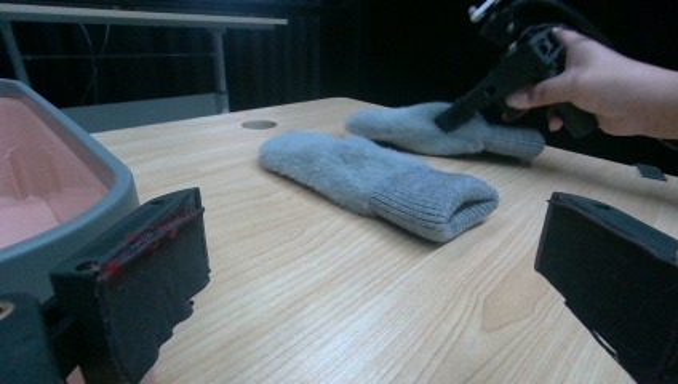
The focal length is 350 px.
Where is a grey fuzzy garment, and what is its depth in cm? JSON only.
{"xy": [373, 180], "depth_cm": 27.3}
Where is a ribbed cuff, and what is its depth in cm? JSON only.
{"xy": [434, 202], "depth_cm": 22.7}
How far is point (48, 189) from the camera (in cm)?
24.8
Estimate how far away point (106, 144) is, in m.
0.40
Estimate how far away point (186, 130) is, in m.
0.46
